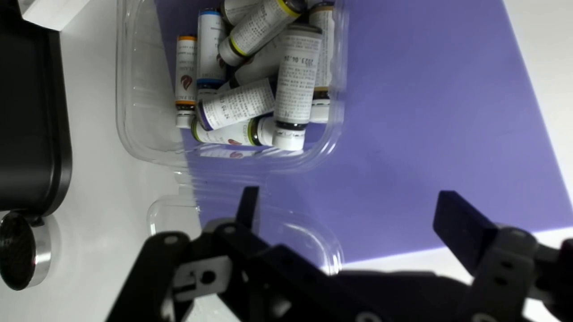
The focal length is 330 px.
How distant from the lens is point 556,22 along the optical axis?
0.181 m

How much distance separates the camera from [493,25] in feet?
0.635

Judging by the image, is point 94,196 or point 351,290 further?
point 94,196

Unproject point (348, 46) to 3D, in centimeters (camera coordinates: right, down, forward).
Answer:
(4.3, -8.3, 23.2)

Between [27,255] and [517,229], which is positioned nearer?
[517,229]

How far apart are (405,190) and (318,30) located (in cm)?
11.7

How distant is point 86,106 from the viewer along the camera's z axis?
1.230ft

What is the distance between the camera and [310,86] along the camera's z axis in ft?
0.684

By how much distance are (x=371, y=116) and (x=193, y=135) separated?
0.144 metres

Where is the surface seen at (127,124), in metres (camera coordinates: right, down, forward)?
(-0.168, -0.041, 0.343)

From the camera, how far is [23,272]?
1.235ft

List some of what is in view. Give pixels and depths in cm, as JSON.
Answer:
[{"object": "bottles", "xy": [295, 80], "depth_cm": 20.4}, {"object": "ribbed strip", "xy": [219, 185], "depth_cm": 28.8}, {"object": "bowl", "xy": [139, 103], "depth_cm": 33.4}, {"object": "purple mat", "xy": [425, 112], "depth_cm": 21.1}]

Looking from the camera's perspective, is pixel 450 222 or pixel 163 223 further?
pixel 163 223

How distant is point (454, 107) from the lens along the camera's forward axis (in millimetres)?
203

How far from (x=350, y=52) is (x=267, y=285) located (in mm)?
188

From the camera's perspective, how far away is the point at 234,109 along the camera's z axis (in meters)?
0.232

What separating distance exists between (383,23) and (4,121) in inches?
15.43

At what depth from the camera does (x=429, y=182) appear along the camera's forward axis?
21.1 cm
